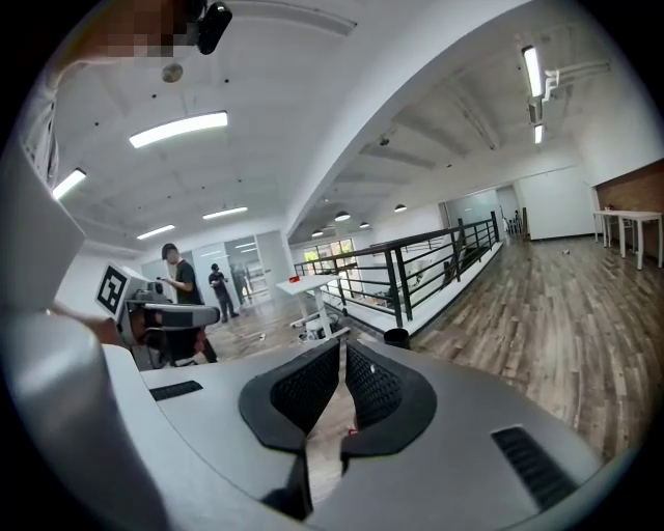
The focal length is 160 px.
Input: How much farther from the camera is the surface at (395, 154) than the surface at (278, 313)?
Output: 2.3 feet
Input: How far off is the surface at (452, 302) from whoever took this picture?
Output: 6.0 feet
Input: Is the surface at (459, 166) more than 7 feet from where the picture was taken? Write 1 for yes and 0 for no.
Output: 1
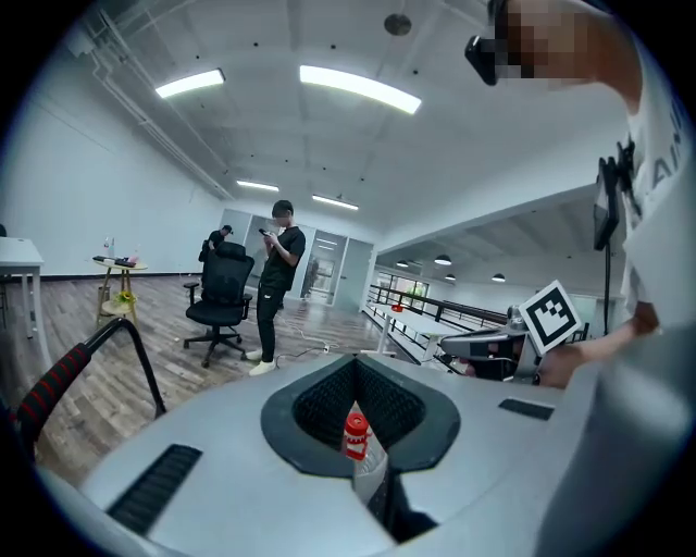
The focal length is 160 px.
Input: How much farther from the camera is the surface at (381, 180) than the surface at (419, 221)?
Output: 1.9 feet
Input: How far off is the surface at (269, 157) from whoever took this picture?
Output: 11.0 feet
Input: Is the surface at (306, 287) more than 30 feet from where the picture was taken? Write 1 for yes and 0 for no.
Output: 0
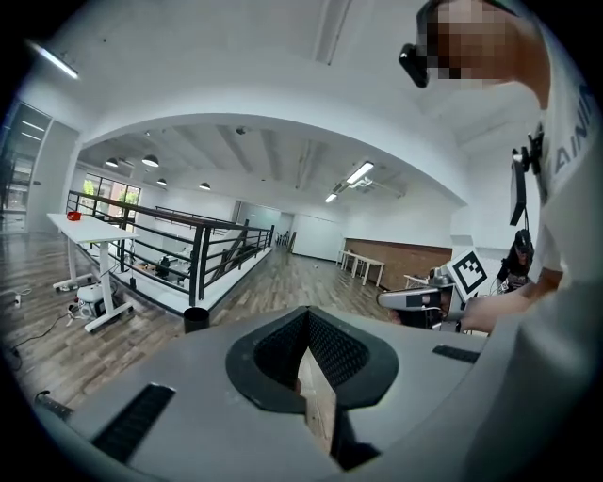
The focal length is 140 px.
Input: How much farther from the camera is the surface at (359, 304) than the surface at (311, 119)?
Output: 4.4 feet
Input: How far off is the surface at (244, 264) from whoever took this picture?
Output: 10.4 feet
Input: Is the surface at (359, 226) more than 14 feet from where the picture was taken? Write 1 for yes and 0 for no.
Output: 1
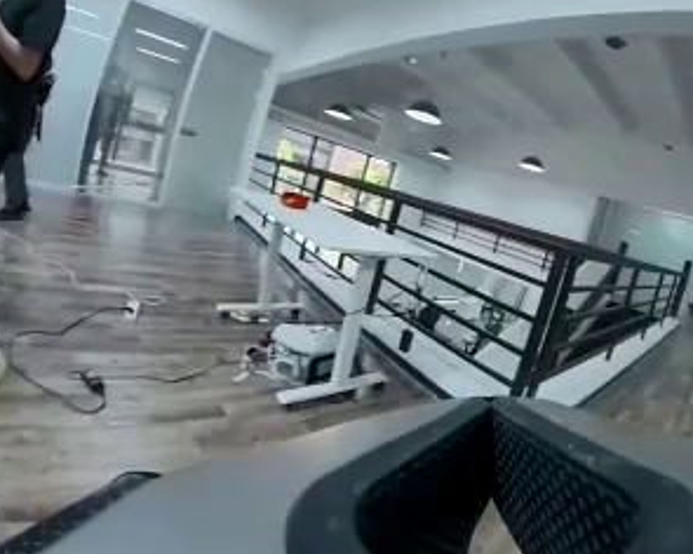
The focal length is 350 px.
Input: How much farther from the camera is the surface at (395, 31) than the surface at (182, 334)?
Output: 1.8 feet
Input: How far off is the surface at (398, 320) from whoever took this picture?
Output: 8.3 feet
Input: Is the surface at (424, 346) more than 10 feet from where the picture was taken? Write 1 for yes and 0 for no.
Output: 0
